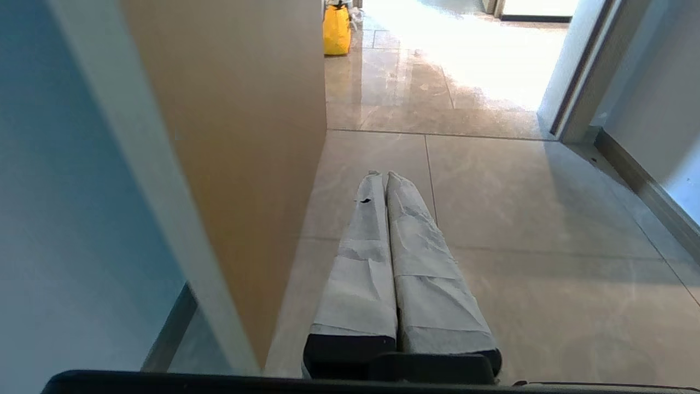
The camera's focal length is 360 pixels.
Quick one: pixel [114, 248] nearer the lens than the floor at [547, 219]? yes
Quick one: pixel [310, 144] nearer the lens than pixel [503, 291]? no
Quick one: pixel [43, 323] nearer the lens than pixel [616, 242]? yes
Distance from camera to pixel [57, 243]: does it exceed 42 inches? no
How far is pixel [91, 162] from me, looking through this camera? roughly 20.9 inches
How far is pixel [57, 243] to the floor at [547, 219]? roughly 47.6 inches
